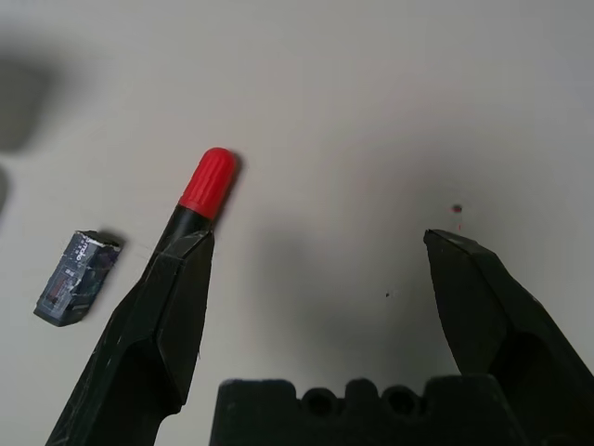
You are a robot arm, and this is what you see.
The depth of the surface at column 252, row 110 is 190 millimetres.
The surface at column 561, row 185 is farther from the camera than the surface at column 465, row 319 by 85 millimetres.
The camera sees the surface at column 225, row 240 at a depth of 182 millimetres.
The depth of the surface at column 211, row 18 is 197 millimetres.
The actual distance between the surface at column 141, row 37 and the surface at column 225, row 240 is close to 120 millimetres.
